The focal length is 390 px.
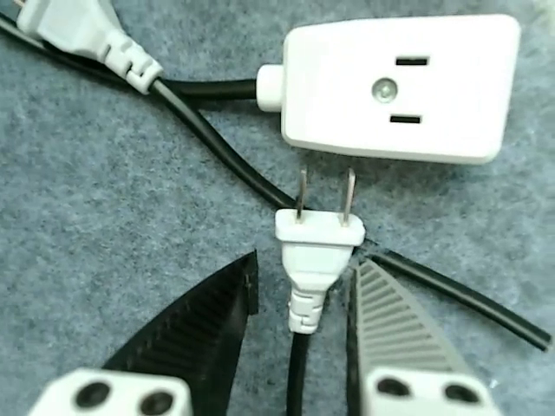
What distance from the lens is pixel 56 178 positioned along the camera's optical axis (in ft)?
0.498

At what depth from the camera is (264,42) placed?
0.429 ft

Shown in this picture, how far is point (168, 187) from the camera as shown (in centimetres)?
14.7

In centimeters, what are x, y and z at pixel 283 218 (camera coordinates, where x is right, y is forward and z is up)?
(0.2, 12.6, -0.3)

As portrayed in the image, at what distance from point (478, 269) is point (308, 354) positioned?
0.230 feet

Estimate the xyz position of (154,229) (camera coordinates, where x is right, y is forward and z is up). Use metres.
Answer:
(-0.048, 0.152, -0.008)

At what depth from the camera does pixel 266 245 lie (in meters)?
0.147

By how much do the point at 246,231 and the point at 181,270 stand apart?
3.2 centimetres

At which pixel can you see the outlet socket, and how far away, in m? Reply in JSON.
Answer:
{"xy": [395, 87], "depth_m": 0.106}

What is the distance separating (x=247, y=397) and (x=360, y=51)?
14.0cm

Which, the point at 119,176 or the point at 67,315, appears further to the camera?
the point at 67,315

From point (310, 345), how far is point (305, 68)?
0.332 ft

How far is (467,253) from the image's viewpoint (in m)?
0.138

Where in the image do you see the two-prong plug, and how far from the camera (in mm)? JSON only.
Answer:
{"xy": [318, 238], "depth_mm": 124}

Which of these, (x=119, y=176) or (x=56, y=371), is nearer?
(x=119, y=176)

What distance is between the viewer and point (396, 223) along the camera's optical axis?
5.48 inches

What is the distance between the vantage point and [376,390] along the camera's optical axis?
2.93 inches

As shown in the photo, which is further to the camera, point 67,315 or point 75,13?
point 67,315

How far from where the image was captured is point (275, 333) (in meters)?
0.155
